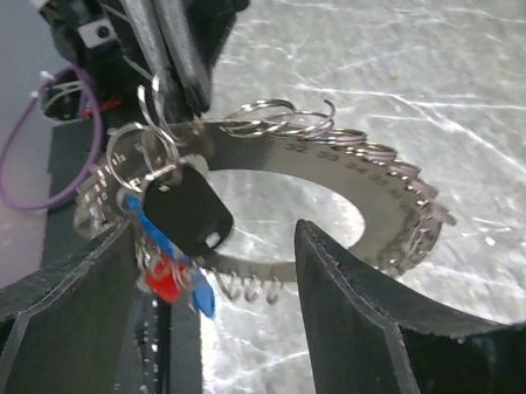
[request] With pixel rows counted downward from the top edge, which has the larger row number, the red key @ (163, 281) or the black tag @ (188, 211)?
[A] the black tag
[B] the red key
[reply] [B] the red key
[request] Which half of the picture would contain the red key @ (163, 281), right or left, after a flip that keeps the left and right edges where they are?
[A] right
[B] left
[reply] [B] left
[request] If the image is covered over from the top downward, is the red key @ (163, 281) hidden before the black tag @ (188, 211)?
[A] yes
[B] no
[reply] [B] no
